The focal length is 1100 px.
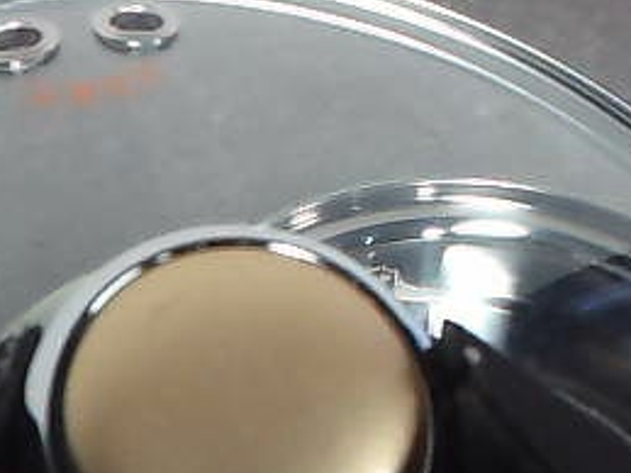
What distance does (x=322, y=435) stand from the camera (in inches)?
4.22

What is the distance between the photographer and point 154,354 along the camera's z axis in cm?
11.0

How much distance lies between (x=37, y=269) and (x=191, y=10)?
0.060 metres

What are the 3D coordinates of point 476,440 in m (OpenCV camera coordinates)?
(0.015, 0.019, 0.108)

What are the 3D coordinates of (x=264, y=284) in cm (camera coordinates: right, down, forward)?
(-0.5, 0.5, 11.5)

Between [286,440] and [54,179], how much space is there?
0.274 feet

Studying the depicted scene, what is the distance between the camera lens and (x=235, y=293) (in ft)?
0.375

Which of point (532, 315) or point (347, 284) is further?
point (532, 315)

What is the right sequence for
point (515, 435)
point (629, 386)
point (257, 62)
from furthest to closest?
point (257, 62) > point (629, 386) > point (515, 435)

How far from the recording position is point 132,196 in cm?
17.5

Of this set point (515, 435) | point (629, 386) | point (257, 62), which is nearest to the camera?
point (515, 435)

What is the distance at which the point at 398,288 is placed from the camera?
0.170 meters

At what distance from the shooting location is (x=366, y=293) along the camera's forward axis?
0.388 ft

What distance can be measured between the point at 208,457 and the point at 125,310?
0.058 ft

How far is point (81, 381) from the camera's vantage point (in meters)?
0.108

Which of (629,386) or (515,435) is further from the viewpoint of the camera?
(629,386)

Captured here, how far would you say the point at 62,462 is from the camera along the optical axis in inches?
4.10

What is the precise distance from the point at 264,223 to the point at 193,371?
6.7cm

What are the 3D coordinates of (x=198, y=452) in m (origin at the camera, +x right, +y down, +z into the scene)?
(-0.011, 0.020, 0.105)

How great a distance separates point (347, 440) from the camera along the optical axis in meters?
0.107

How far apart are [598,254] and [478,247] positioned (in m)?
0.019

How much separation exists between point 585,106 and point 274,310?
10.2 cm

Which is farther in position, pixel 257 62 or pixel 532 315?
pixel 257 62
